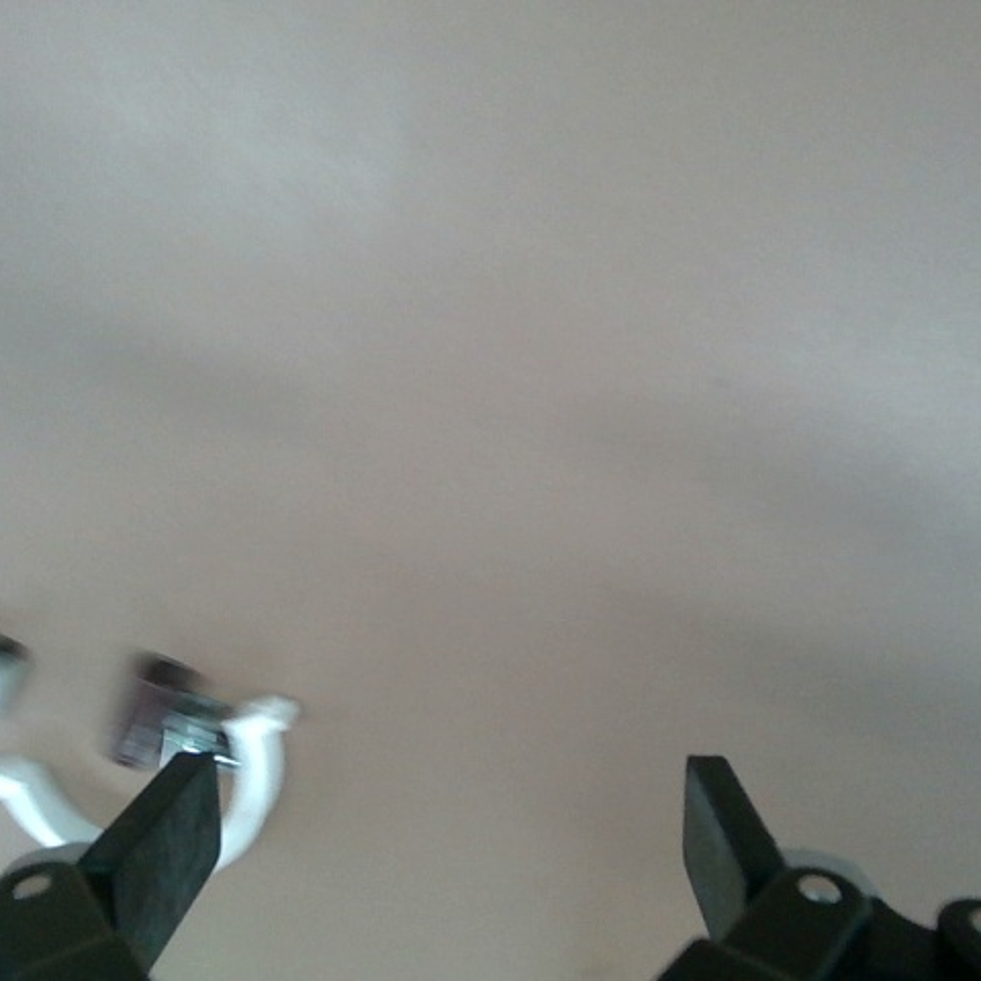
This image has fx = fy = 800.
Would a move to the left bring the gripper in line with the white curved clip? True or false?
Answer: true
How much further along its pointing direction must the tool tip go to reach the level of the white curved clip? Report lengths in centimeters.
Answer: 30.2 cm
